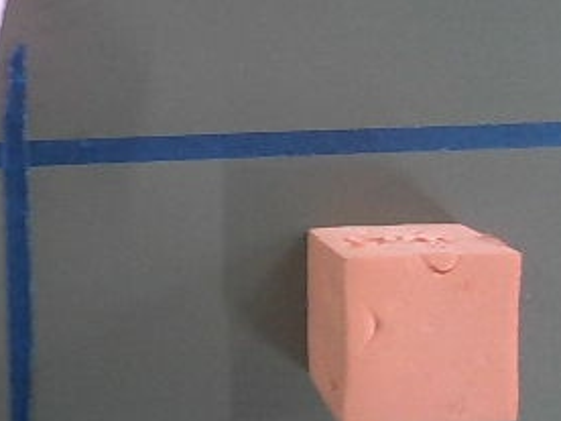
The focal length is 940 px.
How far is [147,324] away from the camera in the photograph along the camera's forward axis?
39.7 cm

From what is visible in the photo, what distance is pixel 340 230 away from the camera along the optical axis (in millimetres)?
392

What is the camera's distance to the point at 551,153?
41.3cm

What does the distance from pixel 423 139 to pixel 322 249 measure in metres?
0.071

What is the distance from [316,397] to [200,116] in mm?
131

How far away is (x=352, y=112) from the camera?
1.304 ft

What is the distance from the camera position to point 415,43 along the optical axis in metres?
0.397

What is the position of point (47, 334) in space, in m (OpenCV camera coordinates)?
(-0.097, 0.052, 0.390)

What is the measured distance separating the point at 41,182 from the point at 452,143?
173 millimetres

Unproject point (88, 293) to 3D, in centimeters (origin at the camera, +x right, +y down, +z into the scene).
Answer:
(-8.0, 3.5, 39.1)

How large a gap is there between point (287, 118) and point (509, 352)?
0.130 metres

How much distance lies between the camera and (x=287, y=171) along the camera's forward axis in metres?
0.397

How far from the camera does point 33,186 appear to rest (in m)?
0.381

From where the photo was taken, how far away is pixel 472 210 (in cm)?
41.2

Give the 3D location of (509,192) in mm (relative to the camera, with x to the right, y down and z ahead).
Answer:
(97, -8, 413)

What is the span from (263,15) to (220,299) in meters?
0.120

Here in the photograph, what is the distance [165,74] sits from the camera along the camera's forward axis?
383 mm

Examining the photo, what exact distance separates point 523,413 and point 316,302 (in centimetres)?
11.4
